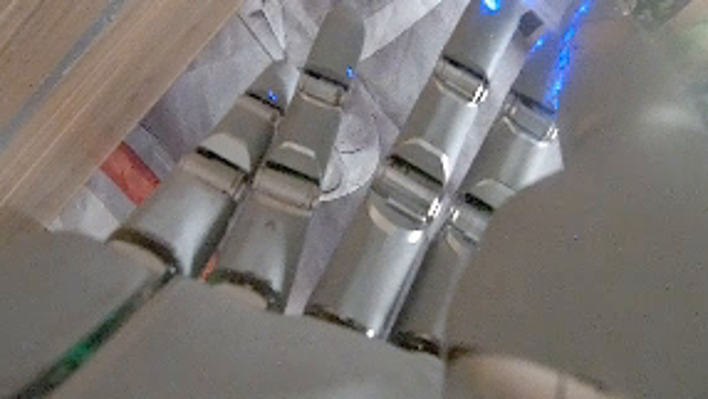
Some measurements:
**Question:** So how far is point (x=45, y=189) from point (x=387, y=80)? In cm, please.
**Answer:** Estimated: 35.4 cm.

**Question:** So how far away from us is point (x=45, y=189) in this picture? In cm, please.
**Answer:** The camera is 53.6 cm from point (x=45, y=189).

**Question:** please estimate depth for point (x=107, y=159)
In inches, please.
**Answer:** 25.4 in from the camera.

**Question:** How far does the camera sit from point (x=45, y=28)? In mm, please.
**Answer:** Roughly 312 mm from the viewpoint.

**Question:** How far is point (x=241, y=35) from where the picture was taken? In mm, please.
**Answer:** About 608 mm.

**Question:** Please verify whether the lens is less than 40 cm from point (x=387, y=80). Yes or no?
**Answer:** no

